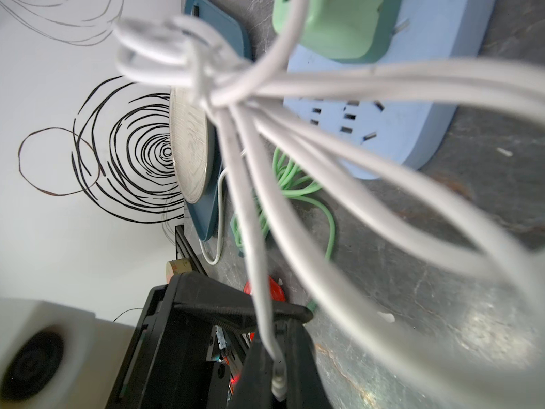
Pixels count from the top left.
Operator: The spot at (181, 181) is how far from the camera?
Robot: 42.9 cm.
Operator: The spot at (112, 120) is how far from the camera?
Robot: 46.8 cm.
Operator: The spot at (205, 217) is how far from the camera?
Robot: 39.8 cm.
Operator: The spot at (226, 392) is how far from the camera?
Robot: 14.9 cm.
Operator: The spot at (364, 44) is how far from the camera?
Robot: 9.1 cm.
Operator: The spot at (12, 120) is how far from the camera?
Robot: 39.6 cm.
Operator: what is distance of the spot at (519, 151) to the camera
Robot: 8.9 cm.
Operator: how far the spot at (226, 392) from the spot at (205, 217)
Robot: 27.9 cm.
